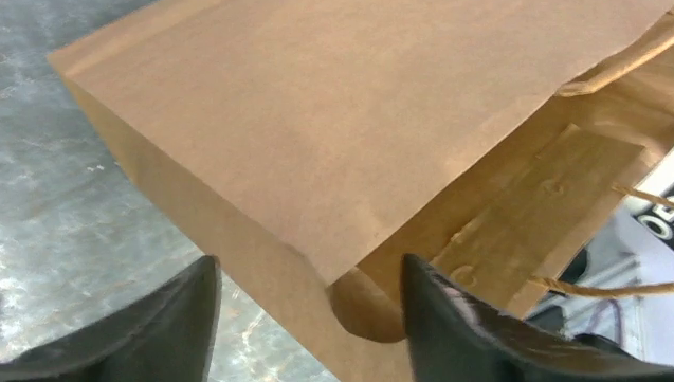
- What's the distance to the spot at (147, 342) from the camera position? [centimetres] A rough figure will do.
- Its depth is about 8 centimetres.
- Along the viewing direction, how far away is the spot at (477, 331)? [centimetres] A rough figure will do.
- 9 centimetres or so.
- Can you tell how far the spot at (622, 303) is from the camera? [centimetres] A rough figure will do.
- 76 centimetres from the camera.
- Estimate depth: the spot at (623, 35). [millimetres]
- I'd say 176 millimetres.
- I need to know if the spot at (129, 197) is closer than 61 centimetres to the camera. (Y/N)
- Y.
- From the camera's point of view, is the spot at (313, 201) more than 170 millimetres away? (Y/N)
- N.
